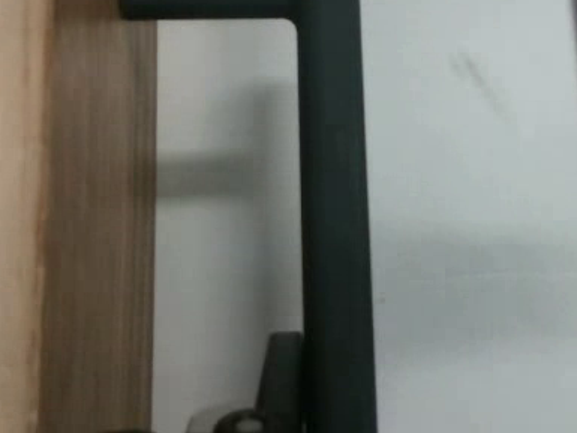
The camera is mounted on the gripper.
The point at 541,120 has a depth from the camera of 28.7 cm.
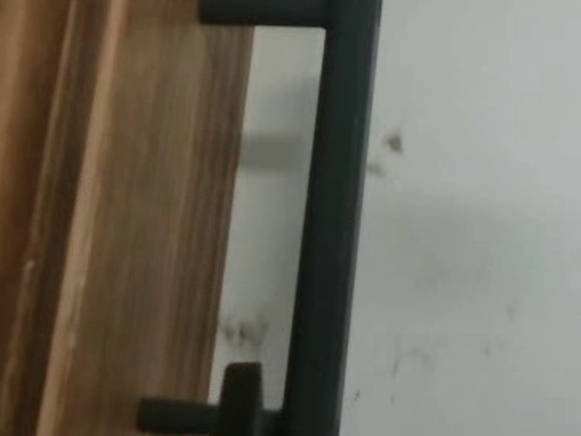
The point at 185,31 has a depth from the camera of 28.8 cm.
